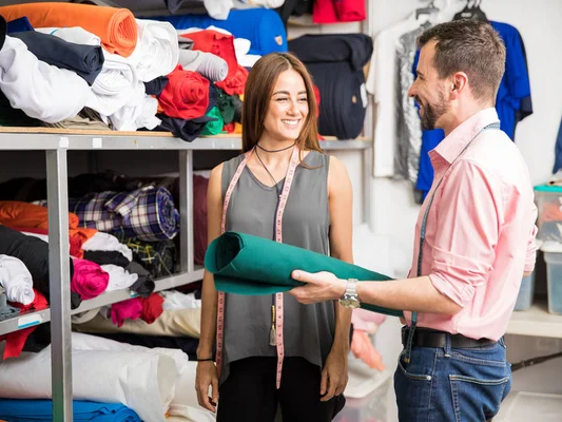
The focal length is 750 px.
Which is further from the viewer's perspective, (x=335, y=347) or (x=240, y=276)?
(x=335, y=347)

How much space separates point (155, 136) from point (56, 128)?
1.76 ft

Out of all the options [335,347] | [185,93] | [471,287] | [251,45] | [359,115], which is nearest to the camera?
[471,287]

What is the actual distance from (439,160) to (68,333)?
1.36m

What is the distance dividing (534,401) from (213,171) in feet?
9.92

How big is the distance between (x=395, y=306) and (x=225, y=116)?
1.87m

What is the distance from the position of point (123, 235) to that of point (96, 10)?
0.95 meters

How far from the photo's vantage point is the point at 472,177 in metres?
1.50

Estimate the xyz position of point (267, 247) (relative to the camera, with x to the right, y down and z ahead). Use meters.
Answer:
(-0.03, 0.08, 1.56)

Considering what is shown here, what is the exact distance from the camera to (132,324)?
339cm

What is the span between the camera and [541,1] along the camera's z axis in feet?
14.6

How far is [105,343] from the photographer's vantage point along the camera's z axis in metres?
3.12

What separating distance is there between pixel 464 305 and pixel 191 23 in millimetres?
2550

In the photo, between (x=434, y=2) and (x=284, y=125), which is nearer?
(x=284, y=125)

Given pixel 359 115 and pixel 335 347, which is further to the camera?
pixel 359 115

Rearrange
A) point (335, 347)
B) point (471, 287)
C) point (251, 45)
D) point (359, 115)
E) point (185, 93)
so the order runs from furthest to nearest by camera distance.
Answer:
point (359, 115)
point (251, 45)
point (185, 93)
point (335, 347)
point (471, 287)

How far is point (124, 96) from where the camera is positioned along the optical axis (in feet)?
8.59

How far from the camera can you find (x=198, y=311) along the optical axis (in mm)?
3336

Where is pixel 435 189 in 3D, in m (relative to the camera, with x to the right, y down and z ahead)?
(0.33, -0.05, 1.62)

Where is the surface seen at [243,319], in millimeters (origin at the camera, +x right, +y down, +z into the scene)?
(-107, 303, 2112)

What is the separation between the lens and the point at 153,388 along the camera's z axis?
2.67m

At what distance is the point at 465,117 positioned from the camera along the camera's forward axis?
5.44ft

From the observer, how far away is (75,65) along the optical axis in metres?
2.33
